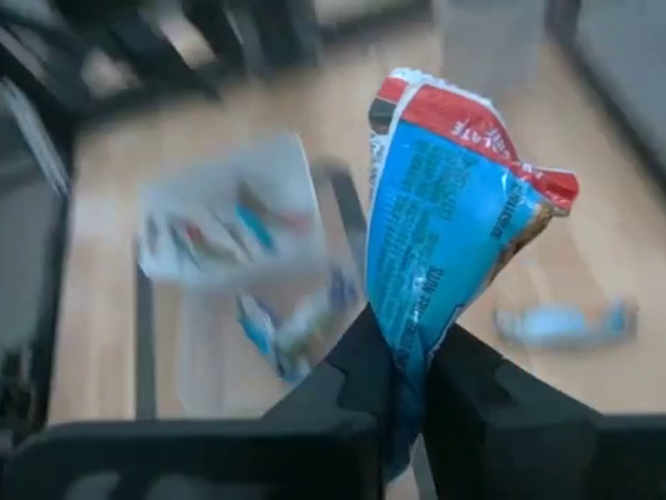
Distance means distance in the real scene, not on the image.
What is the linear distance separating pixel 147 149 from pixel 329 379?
0.696 metres

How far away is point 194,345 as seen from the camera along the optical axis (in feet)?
1.676

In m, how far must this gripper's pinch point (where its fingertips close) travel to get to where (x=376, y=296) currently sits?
0.031

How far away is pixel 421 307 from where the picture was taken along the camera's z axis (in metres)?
0.076

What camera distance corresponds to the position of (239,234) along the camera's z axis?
546mm

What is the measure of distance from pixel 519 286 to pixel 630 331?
0.355 feet

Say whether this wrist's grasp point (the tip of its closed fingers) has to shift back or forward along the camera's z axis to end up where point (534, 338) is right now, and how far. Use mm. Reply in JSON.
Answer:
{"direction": "forward", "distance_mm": 307}

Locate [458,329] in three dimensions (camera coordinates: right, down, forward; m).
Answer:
(0.024, 0.015, 0.084)

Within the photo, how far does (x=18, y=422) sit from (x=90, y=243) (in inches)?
9.20

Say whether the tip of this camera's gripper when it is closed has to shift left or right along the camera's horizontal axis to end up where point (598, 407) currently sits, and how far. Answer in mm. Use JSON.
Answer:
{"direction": "right", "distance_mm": 223}

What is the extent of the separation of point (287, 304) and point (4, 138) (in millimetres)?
598

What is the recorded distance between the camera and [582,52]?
1.846 ft

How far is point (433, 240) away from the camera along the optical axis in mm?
73

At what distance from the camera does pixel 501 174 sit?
0.071m

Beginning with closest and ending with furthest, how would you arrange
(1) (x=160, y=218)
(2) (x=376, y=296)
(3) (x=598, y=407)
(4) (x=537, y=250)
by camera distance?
1. (2) (x=376, y=296)
2. (3) (x=598, y=407)
3. (4) (x=537, y=250)
4. (1) (x=160, y=218)

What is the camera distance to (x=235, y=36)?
674 mm

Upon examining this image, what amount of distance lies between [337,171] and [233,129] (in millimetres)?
186

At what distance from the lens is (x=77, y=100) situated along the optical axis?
2.383 feet

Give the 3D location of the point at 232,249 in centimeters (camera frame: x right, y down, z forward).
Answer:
(-11.7, -0.1, 52.8)

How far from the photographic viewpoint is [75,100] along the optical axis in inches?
28.49

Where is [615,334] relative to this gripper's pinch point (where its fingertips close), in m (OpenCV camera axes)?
(0.252, 0.062, 0.297)

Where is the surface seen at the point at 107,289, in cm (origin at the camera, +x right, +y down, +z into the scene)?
(-28.6, 5.0, 57.9)

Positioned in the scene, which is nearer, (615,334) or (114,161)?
(615,334)

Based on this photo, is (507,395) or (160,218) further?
(160,218)

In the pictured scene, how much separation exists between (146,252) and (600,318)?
1.529 ft

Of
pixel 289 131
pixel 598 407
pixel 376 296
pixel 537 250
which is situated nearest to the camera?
pixel 376 296

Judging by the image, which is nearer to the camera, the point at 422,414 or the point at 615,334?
the point at 422,414
